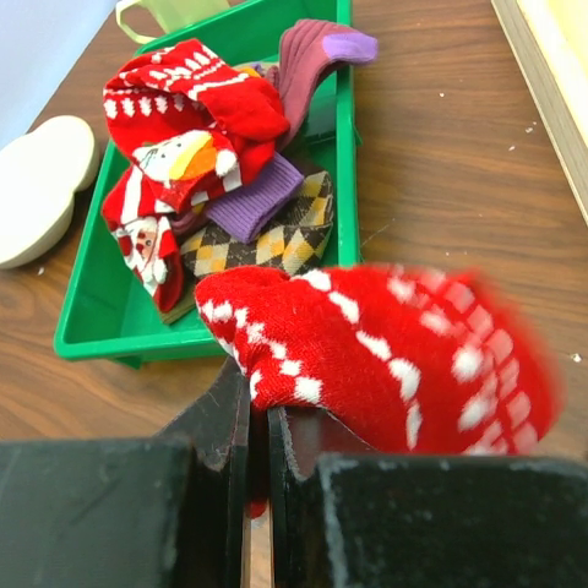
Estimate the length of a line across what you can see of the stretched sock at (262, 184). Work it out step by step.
True size ~ 7.1 cm
Edges: (224, 230), (285, 159)
Size in pixels = sqrt((285 - 224)**2 + (230 - 159)**2) = 94 px
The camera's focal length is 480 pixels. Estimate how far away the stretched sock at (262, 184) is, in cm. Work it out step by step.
Depth = focal length * true size / size in pixels = 480 * 7.1 / 94 = 36.3 cm
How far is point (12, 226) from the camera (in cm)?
55.1
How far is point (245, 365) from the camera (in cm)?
10.7
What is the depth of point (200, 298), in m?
0.123
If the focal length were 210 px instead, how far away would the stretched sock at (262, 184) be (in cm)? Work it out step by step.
Depth = focal length * true size / size in pixels = 210 * 7.1 / 94 = 15.9 cm
